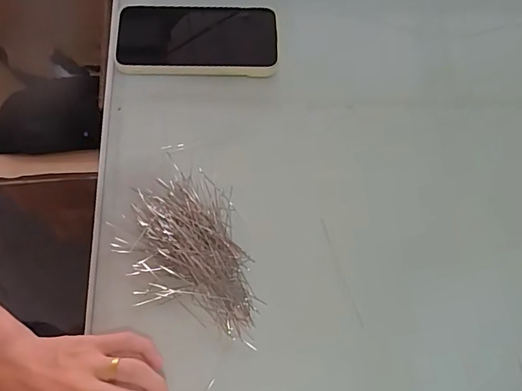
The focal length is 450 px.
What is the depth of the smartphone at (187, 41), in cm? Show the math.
Edges: (116, 41), (277, 43)
Physical size parallel to the image plane ≈ 16.2 cm
Size in pixels = √((277 − 116)² + (43 − 41)²) = 161 px
Depth = focal length × physical size / size in pixels = 450 × 16.2 / 161 = 45.3 cm
